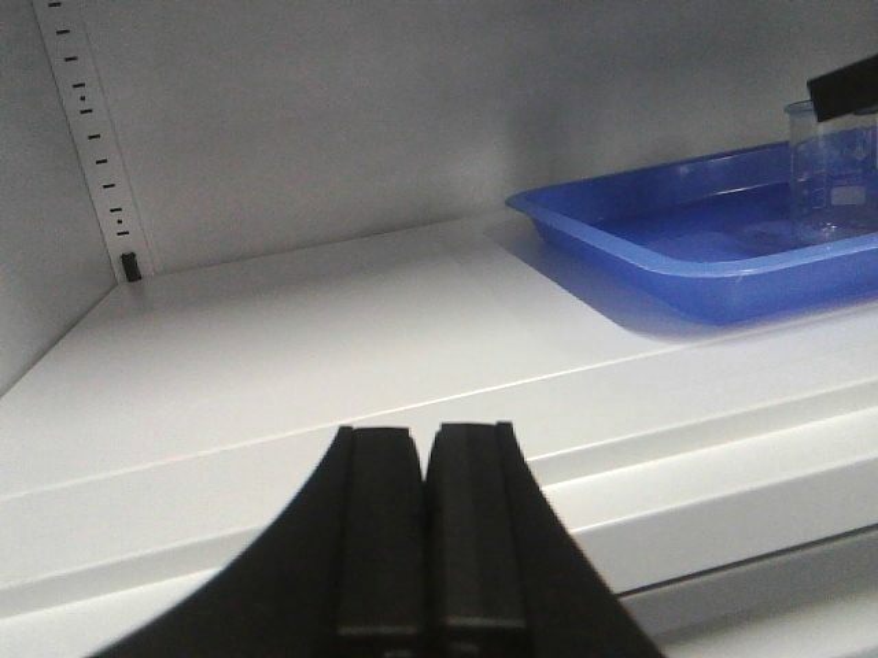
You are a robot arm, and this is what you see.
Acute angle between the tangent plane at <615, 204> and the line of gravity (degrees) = 24
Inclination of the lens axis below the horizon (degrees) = 21
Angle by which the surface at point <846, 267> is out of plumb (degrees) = 32
